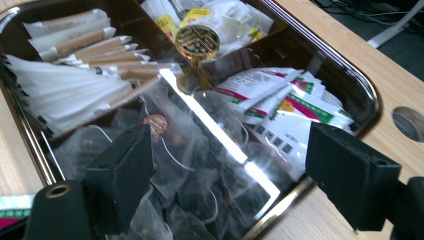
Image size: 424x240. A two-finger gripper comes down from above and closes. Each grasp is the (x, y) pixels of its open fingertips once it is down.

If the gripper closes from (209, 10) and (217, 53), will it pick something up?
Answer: No

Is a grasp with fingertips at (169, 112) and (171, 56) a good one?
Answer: No

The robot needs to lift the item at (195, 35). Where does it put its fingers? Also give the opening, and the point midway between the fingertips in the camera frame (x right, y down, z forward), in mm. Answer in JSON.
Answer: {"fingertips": [[162, 58], [228, 65]], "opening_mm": 54, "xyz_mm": [-13, -47, 178]}

